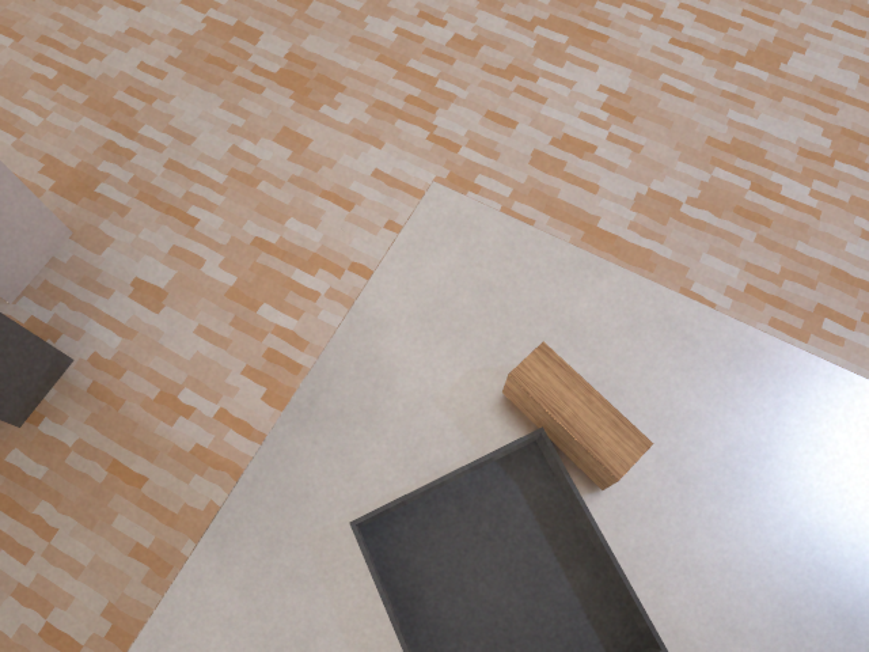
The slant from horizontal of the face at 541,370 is 0°.
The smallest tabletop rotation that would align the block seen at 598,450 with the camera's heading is 43°.
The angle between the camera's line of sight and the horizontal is 68°.
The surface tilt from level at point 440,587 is 0°.
